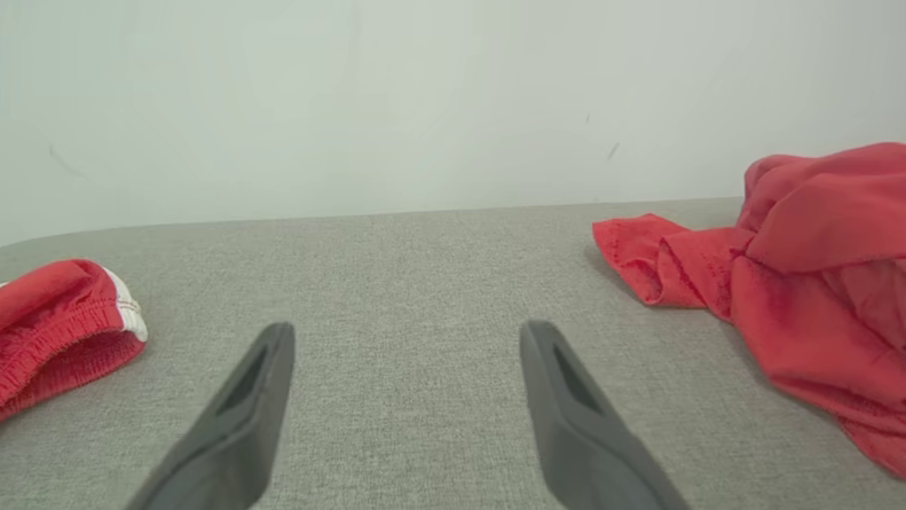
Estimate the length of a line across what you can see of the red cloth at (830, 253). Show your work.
True span ≈ 11.3 cm
Endpoints: (757, 360), (905, 145)
Apparent span = √((905 − 757)² + (360 − 145)²) = 261 px
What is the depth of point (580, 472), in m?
0.083
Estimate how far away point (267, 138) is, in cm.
58.1
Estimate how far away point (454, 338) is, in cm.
28.8
